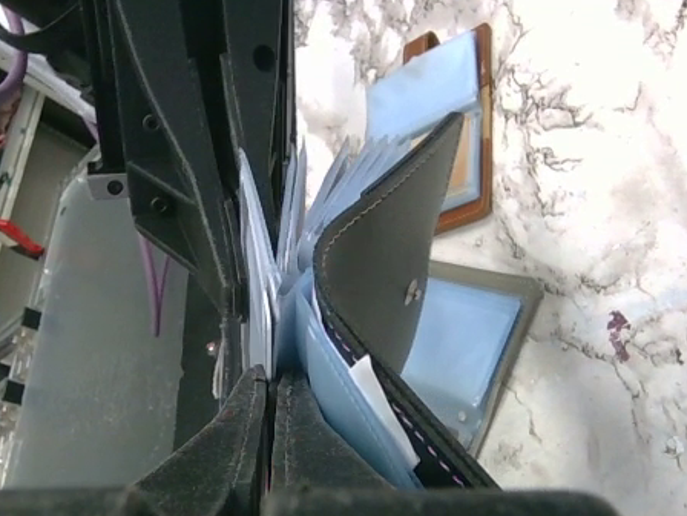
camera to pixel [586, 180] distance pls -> 0.333 metres.
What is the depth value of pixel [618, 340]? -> 0.284 metres.
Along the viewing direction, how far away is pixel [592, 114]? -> 0.348 metres.
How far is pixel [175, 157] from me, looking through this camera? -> 0.187 metres.
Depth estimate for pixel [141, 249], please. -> 0.695 metres.
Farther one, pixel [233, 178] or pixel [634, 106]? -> Pixel [634, 106].
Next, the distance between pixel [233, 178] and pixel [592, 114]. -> 0.242 metres.
